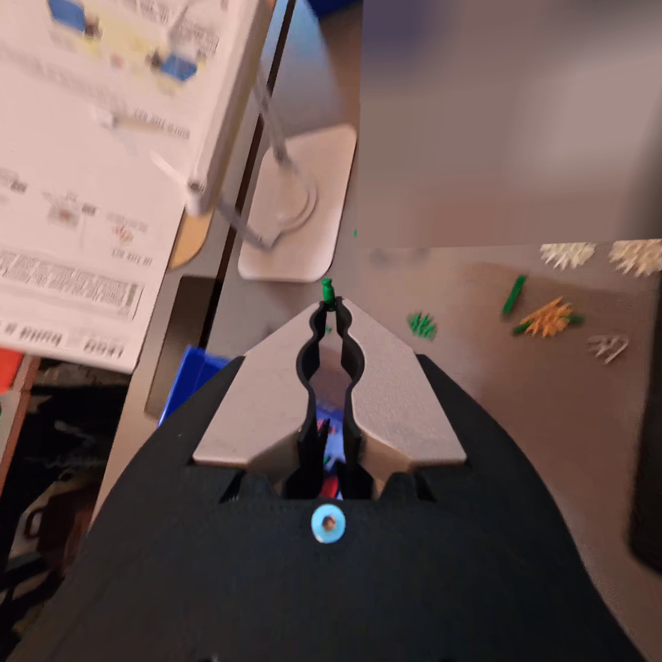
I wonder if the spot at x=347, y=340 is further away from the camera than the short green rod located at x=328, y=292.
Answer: nope
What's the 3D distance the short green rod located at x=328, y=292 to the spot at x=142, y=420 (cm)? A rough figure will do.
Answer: 51 centimetres
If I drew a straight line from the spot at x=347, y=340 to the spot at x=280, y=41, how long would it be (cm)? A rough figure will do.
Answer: 66 centimetres
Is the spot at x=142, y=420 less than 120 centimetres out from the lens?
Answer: yep
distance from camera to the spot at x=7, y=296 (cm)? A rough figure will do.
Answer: 21 centimetres
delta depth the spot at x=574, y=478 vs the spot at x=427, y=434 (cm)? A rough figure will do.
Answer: 16 centimetres
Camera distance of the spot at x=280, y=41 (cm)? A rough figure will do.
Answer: 50 centimetres
